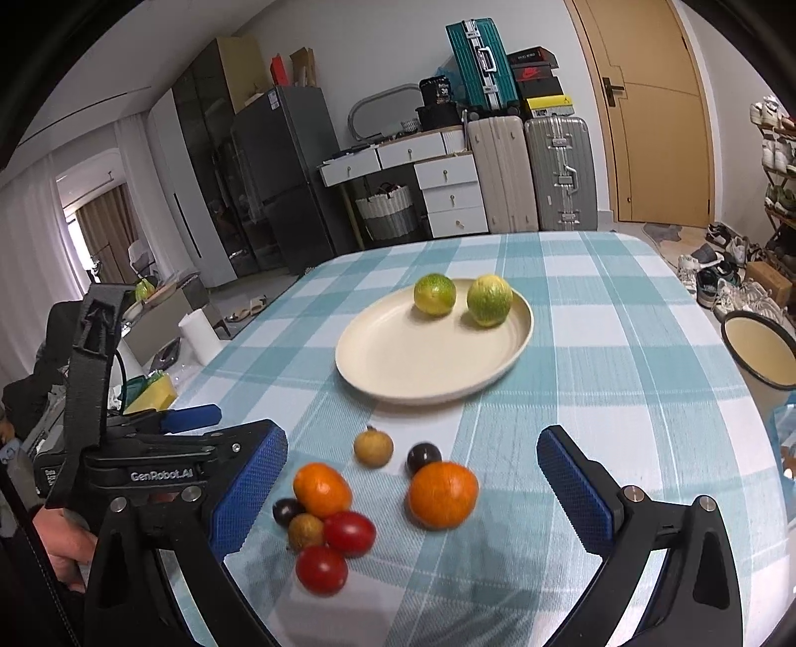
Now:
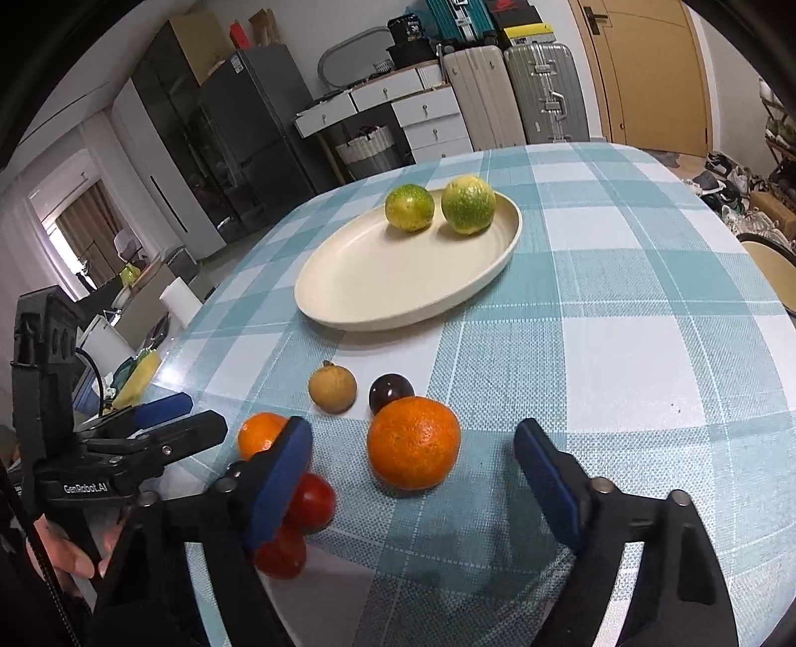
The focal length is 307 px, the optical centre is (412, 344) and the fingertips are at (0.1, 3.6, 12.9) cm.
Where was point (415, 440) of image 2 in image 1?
[449, 491]
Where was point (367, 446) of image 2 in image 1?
[407, 495]
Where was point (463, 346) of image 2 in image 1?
[480, 424]
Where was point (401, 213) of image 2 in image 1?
[428, 301]
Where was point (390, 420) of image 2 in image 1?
[430, 477]
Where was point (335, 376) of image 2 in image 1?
[379, 440]
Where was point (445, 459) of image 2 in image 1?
[468, 506]
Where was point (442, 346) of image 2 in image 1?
[462, 422]
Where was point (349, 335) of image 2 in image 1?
[383, 404]
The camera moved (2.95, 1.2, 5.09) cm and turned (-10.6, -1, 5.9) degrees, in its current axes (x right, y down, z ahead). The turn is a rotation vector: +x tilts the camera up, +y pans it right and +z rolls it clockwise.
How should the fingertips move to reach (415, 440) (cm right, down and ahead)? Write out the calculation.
In image 1: (449, 491)
Lens distortion: too large to triangulate
Depth ≈ 12.0 cm
Right of the camera = (x - centre x) * depth / focal length = (415 - 412) * 12.0 / 307 = 0.1 cm
Down from the camera = (y - centre y) * depth / focal length = (440 - 344) * 12.0 / 307 = 3.8 cm
From the fingertips = (right, down, depth) - fingertips = (0.1, 3.8, 12.0) - (0.1, 3.6, 12.9) = (0.0, 0.2, -0.9) cm
Between the fingers? yes
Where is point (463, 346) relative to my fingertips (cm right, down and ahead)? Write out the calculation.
In image 1: (480, 424)
Lens distortion: too large to triangulate
Depth ≈ 18.7 cm
Right of the camera = (x - centre x) * depth / focal length = (463 - 412) * 18.7 / 307 = 3.1 cm
Down from the camera = (y - centre y) * depth / focal length = (346 - 344) * 18.7 / 307 = 0.1 cm
From the fingertips = (right, down, depth) - fingertips = (3.1, 0.1, 18.7) - (0.1, 3.6, 12.9) = (3.0, -3.5, 5.8) cm
Between the fingers? no
